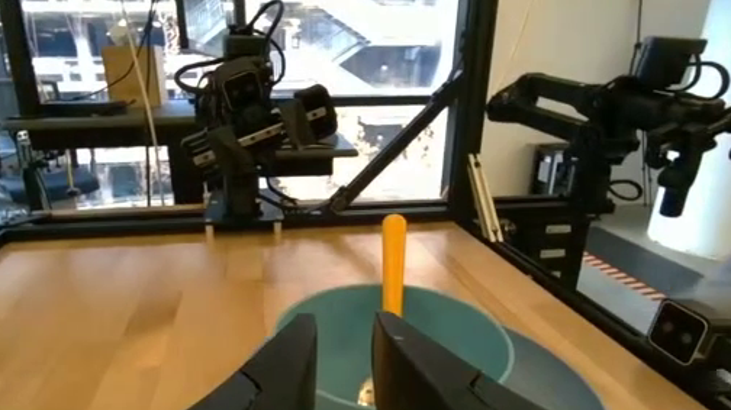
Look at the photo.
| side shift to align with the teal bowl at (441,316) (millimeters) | right by 94 |
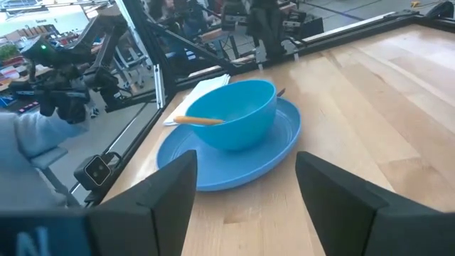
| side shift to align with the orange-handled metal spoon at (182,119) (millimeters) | left by 64 |
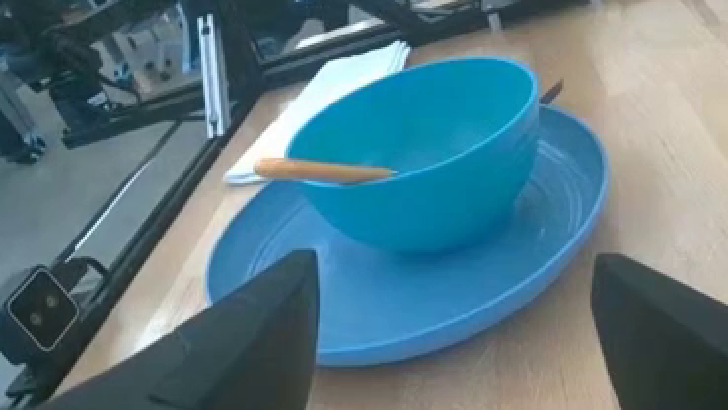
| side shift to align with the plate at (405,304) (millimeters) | left by 12 |
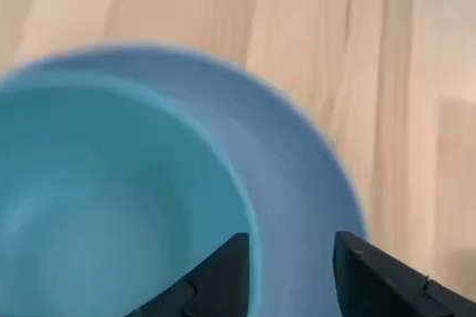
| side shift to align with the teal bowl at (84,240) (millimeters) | left by 103 |
